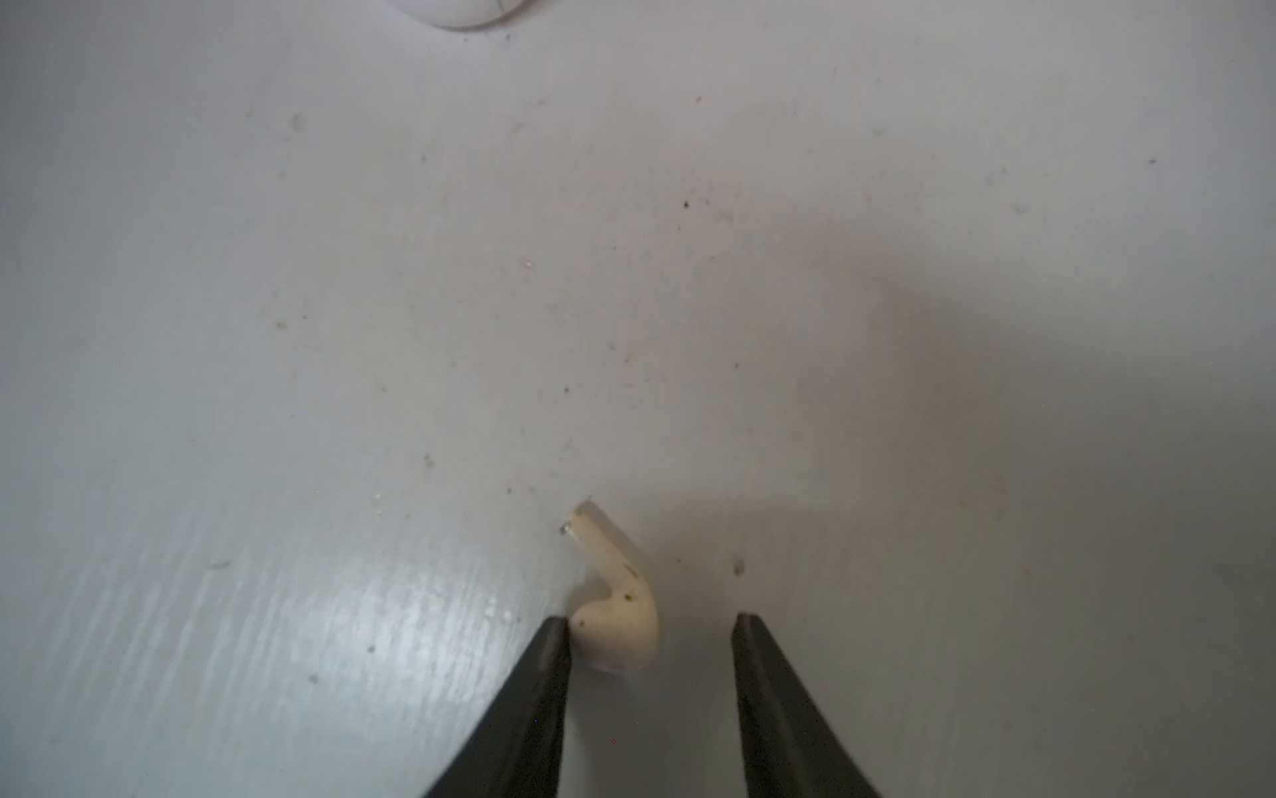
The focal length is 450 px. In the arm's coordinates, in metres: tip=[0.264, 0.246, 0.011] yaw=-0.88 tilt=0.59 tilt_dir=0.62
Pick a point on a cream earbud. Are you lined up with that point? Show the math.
Cream earbud: pixel (613, 624)
Going straight down, the gripper lands at: (648, 637)
Offset right in the image ≈ -0.008 m
Offset up in the image ≈ 0.003 m
Image right, in the arm's axes = (cos(yaw), sin(yaw)) = (cos(-0.88), sin(-0.88)) = (0.637, -0.771)
Image up, in the arm's axes = (-sin(yaw), cos(yaw)) = (0.771, 0.637)
Move = offset right × image right + offset up × image up = -0.008 × (0.637, -0.771) + 0.003 × (0.771, 0.637) = (-0.003, 0.008) m
New position = tip + move = (0.264, 0.246) + (-0.003, 0.008) = (0.261, 0.254) m
Length of the move = √((-0.003)² + 0.008²) = 0.009 m
Lined up (within 0.02 m)? 0.009 < 0.02, so yes
